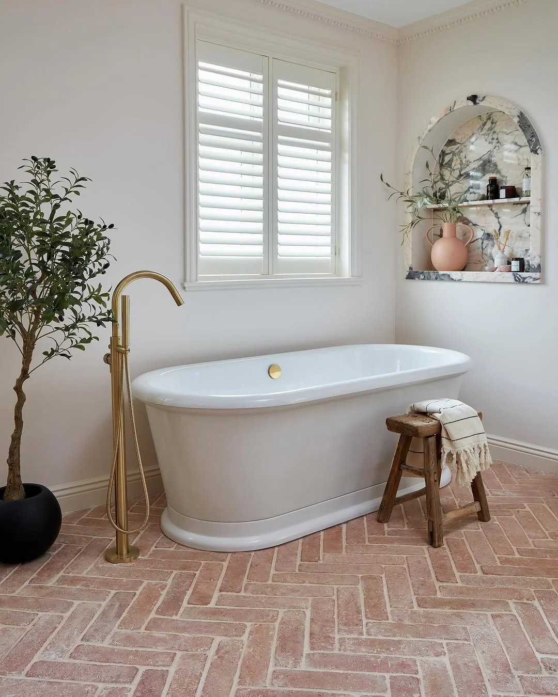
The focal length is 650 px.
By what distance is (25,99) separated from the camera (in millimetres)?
2992

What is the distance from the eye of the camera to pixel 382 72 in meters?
4.48

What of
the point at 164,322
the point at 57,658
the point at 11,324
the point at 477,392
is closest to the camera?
the point at 57,658

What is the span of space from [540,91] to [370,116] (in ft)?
3.73

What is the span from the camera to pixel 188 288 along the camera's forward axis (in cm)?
362

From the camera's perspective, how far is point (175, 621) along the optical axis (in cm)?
227

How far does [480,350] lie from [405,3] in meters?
2.24

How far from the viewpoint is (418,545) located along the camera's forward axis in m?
2.88

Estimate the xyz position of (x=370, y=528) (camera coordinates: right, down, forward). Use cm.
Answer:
(43, 85, 306)

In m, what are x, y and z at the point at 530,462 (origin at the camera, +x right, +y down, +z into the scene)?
(1.54, 0.70, 3.96)

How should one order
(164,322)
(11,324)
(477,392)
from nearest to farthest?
(11,324) < (164,322) < (477,392)

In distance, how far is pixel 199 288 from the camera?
366 centimetres

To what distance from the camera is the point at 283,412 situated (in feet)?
9.15

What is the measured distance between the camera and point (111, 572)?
2643mm

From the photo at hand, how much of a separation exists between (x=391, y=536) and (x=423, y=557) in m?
0.24

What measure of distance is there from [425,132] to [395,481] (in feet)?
8.29

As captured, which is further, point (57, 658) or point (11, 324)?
point (11, 324)

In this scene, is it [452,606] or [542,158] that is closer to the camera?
[452,606]

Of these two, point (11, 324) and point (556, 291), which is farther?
point (556, 291)

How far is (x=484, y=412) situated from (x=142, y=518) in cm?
228

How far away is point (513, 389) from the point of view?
4027 millimetres

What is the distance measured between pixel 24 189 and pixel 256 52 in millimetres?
1670

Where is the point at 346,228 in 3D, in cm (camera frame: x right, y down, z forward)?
(46, -81, 437)
